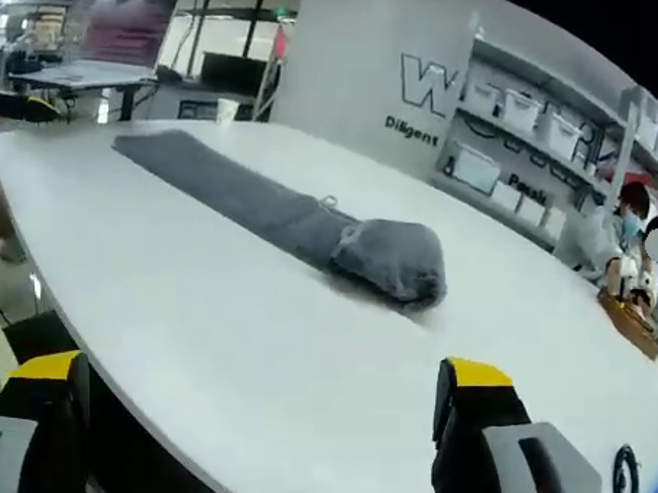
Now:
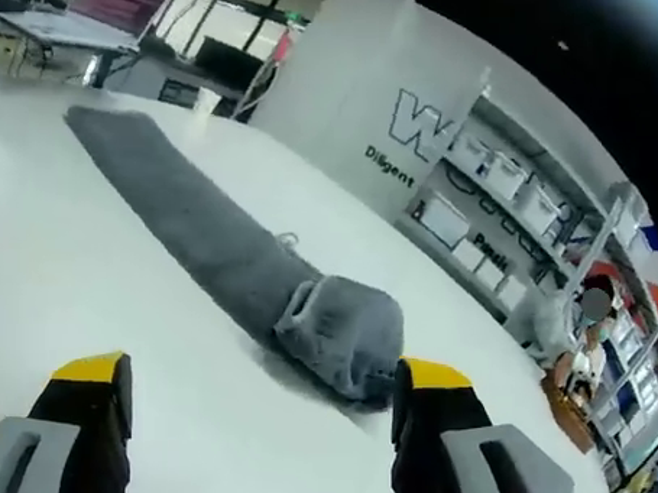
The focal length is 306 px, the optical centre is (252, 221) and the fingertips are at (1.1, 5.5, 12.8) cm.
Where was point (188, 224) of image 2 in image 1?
[244, 202]
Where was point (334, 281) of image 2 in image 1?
[374, 222]
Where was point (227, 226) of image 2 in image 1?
[276, 198]
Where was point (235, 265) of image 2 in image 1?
[288, 223]
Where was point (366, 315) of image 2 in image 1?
[406, 241]
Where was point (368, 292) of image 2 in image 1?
[405, 226]
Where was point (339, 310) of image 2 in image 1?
[382, 240]
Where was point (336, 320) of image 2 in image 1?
[379, 242]
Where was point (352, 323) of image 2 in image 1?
[395, 247]
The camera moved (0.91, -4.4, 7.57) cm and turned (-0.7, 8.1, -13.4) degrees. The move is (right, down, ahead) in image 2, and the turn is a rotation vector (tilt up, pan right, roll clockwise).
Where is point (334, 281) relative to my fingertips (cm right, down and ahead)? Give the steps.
Match in image 1: (374, 222)
Lens distortion: small
With the camera's turn undone = (374, 222) rotated by (0.7, -8.1, 13.4) degrees = (324, 240)
Disparity in y = 240 - 281 = -41 px
Pixels from centre = 240 - 221 = 19 px
Depth = (focal length × move down - pixels from centre × move ahead) / disparity = (306 × (-4.4) - 19 × 7.57) / (-41) = (-1346.4 - 143.83) / (-41) = -1490.23 / (-41) = 36.3 cm
Right of the camera ≈ 10.2 cm
Down from the camera ≈ 7.4 cm
Offset = (right, down, depth) - fingertips = (10.2, 7.4, 36.3) - (1.1, 5.5, 12.8) = (9.1, 1.9, 23.5) cm
Is that point where the fingertips would close? no
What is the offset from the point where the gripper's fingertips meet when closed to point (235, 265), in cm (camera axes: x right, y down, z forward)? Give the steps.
Match in image 1: (288, 223)
Lens distortion: small
With the camera's turn undone = (288, 223) rotated by (0.7, -8.1, 13.4) degrees = (244, 223)
Disparity in y = 223 - 265 = -42 px
Pixels from centre = 223 - 221 = 2 px
Depth = (focal length × move down - pixels from centre × move ahead) / disparity = (306 × (-4.4) - 2 × 7.57) / (-42) = (-1346.4 - 15.14) / (-42) = -1361.54 / (-42) = 32.4 cm
Right of the camera = (x - centre x) × depth / focal length = (235 - 252) × 32.4 / 306 = -1.8 cm
Down from the camera = (y - centre y) × depth / focal length = (265 - 221) × 32.4 / 306 = 4.7 cm
Offset = (right, down, depth) - fingertips = (-1.8, 4.7, 32.4) - (1.1, 5.5, 12.8) = (-2.9, -0.8, 19.6) cm
Is that point where the fingertips would close? no
